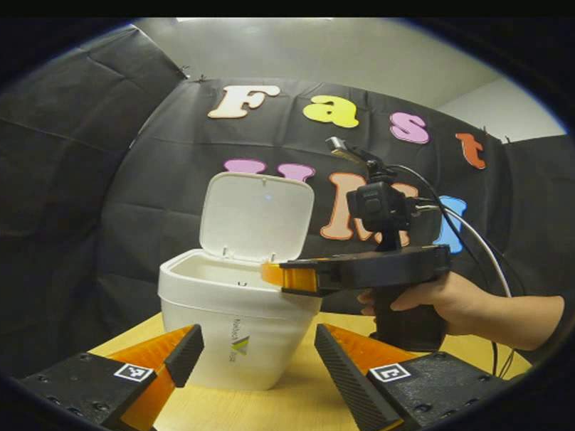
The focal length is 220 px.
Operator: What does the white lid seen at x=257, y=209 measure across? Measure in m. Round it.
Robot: Roughly 0.20 m
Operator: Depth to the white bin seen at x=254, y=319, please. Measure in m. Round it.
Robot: Roughly 0.25 m
